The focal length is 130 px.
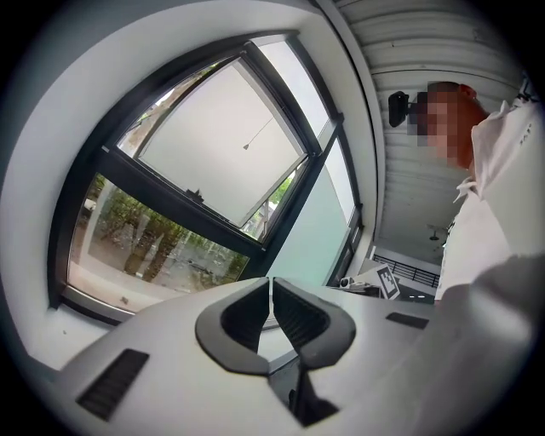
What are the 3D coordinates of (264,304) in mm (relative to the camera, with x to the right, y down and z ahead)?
(-6, 71, 91)

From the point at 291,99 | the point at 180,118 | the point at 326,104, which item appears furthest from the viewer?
the point at 326,104

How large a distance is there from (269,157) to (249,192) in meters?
0.27

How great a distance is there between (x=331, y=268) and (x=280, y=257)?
4.528ft

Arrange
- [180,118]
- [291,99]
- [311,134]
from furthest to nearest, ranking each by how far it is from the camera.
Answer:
[311,134] → [291,99] → [180,118]

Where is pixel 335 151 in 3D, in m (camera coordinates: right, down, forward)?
(0.741, -0.750, 1.298)

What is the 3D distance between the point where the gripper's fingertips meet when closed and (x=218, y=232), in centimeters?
48.7

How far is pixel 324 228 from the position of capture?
4.677ft

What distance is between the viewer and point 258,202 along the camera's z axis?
0.95 metres

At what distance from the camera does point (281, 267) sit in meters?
1.05

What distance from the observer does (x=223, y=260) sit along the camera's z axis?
0.80 meters

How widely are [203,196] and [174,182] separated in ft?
0.63

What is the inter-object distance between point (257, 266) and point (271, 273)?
0.32 m

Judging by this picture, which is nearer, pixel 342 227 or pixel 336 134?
pixel 336 134

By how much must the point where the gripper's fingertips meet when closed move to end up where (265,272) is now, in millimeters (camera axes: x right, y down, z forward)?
(-45, 289, 628)

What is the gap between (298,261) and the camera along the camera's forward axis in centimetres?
120.4

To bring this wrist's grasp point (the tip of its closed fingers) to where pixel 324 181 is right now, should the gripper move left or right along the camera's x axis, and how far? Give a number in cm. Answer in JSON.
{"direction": "right", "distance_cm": 50.9}

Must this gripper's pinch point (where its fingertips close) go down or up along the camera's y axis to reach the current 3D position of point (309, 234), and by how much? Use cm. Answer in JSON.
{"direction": "down", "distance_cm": 12.6}

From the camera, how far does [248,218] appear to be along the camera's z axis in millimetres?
934

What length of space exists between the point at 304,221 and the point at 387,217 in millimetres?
2690

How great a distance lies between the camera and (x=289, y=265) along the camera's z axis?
1.12m

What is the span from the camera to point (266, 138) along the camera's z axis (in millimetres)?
762

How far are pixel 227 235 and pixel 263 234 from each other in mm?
266

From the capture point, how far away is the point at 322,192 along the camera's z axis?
121.3cm

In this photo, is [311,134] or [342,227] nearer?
[311,134]

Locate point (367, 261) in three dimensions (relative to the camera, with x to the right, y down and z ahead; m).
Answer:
(2.109, 0.984, 2.364)

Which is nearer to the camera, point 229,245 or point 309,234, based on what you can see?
point 229,245
